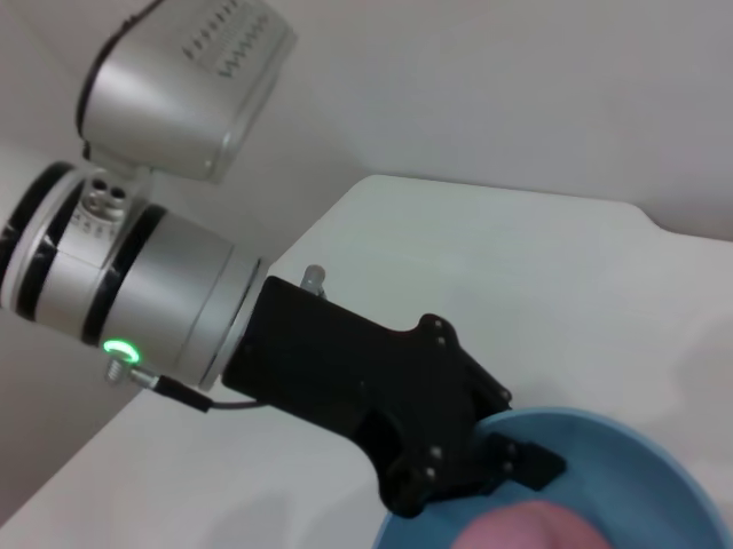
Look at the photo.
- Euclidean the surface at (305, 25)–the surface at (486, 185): 0.23 meters
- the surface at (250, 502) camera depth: 0.53 meters
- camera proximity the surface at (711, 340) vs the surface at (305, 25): The surface at (711, 340)
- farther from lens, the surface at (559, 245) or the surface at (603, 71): The surface at (559, 245)
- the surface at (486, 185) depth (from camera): 0.67 meters
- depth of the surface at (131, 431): 0.70 meters
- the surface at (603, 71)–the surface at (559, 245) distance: 0.15 meters
